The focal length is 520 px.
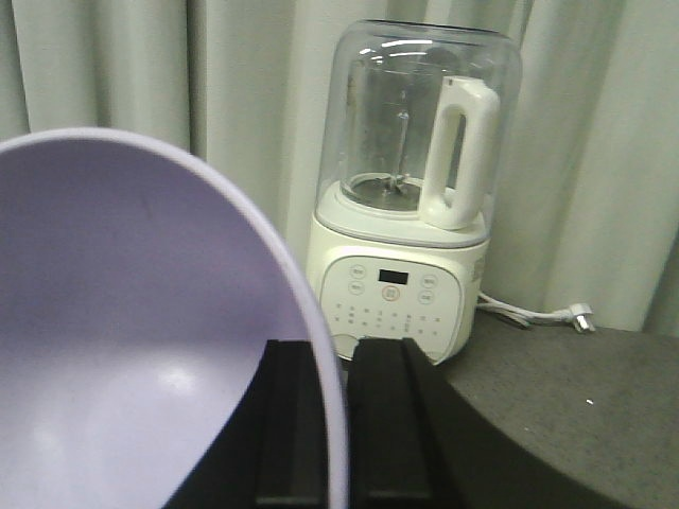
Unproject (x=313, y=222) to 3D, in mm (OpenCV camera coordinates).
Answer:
(-31, -18, 581)

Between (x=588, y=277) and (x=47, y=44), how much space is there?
2.546 ft

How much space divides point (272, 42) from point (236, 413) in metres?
0.65

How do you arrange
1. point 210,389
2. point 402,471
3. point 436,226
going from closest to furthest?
1. point 402,471
2. point 210,389
3. point 436,226

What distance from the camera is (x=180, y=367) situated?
159 millimetres

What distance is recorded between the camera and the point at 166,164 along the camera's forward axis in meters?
0.12

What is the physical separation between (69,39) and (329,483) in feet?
2.50

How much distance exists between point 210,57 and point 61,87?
0.21 meters

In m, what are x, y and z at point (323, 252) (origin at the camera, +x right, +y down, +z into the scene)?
(-0.020, 0.015, 0.564)

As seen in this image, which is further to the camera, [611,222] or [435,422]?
[611,222]

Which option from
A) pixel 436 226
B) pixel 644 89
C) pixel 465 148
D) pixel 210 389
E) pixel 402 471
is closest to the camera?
pixel 402 471

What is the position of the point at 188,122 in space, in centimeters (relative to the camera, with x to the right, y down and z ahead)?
(-20.9, -15.8, 72.0)

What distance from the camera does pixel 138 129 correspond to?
73.8 cm

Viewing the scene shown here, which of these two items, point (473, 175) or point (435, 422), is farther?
point (473, 175)

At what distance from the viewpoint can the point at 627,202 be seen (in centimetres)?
68.7

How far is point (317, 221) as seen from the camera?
574mm

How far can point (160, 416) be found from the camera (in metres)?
0.16

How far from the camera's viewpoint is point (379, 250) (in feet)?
1.76

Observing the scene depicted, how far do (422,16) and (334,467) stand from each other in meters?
0.66

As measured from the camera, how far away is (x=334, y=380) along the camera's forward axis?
0.295 ft

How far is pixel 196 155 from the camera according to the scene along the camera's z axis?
0.74 m

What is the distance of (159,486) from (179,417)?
1.9 cm

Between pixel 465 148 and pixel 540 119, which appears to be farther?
pixel 540 119
